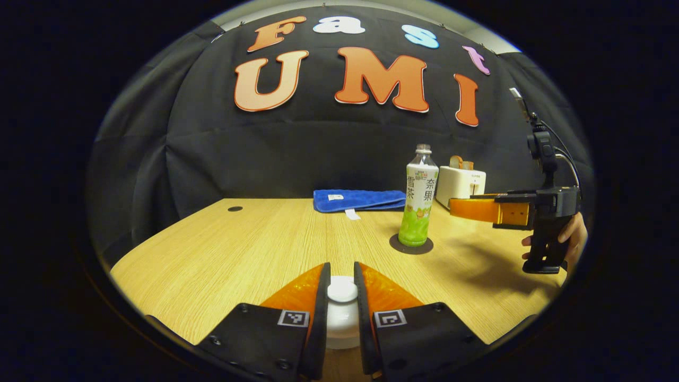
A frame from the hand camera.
Estimate the camera's range to the teacup lid at 341,292. (Unit: inches) Number only.
Answer:
3.8
How far apart, point to point, are the teacup lid at 341,292 and pixel 299,176, in inches? Number only.
Answer:
23.2
Judging by depth only, is pixel 409,114 nearer to the viewer than pixel 284,291?
Answer:
nope
